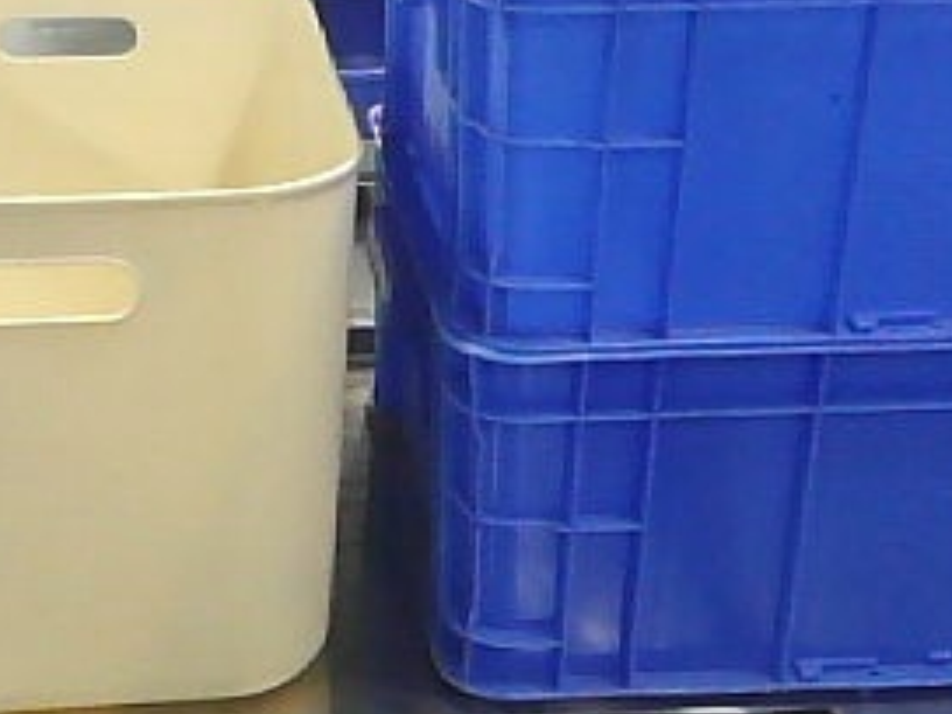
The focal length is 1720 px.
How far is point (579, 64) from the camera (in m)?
0.608
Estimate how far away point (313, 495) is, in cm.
68.3
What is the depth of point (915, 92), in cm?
62.6
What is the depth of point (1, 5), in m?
0.923
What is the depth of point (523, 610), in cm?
70.1
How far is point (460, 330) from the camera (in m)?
0.664
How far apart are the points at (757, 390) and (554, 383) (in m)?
0.080
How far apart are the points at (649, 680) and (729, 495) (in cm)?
8.9
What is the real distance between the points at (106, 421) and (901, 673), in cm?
35.3
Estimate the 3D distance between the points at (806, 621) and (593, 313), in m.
0.174
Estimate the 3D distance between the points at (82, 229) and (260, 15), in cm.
35.8
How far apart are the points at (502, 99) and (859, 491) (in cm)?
22.2
